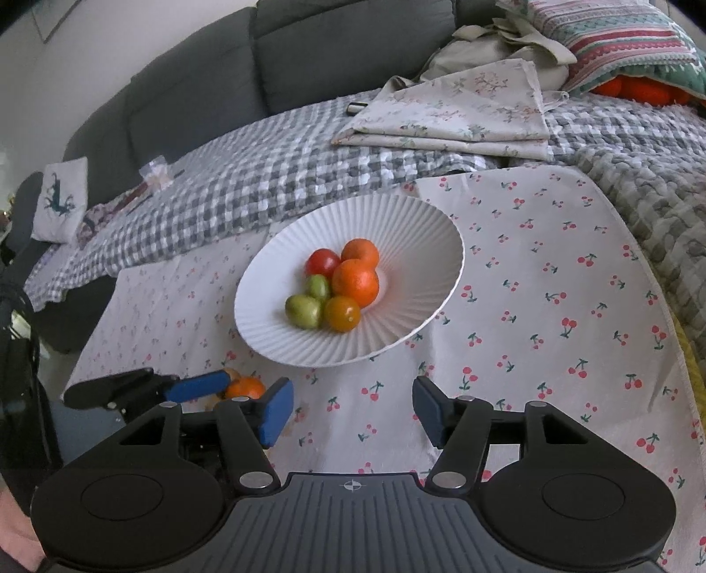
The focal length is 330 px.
What's the range from the camera to pixel (592, 164)? I need it in centimeters. Answer in JSON.
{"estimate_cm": 27.0}
Along the viewing direction, how far away is pixel (180, 387)? I need it in centimeters. Answer in JSON.
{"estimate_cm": 21.9}
What's the distance to pixel (286, 128) from the camera position? I need it in centimeters. Answer in JSON.
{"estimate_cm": 63.7}
